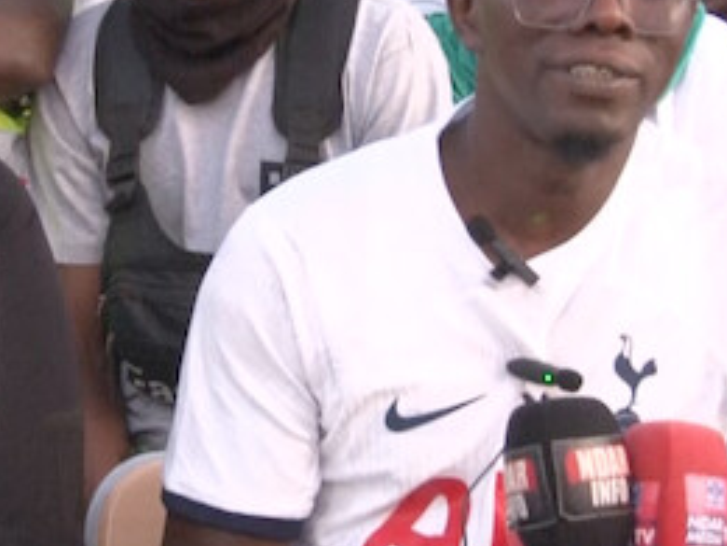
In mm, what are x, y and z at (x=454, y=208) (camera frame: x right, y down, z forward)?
(138, -98, 3500)

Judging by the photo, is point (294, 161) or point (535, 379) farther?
point (294, 161)

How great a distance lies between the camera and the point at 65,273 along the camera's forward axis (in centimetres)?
478

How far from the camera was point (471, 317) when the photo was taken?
3424 mm

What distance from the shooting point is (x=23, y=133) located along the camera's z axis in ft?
16.4

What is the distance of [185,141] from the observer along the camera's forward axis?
470cm

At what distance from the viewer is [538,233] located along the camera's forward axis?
349 centimetres

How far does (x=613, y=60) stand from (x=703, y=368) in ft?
1.58

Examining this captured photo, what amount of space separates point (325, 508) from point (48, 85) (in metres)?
1.74

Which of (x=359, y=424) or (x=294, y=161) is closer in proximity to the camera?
(x=359, y=424)

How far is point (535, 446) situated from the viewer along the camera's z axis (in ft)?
8.28

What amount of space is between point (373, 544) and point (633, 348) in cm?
48

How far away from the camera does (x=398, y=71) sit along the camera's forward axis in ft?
15.2

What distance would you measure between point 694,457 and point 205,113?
7.65 feet

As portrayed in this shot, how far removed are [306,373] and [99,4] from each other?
184 centimetres

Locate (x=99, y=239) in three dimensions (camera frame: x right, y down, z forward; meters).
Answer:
(-0.55, -0.07, 4.78)

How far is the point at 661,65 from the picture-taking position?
3422 mm

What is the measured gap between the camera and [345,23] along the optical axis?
472 cm

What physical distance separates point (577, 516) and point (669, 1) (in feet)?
3.80

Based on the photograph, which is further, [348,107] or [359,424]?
[348,107]

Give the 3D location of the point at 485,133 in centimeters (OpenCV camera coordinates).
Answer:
(19, -21, 353)
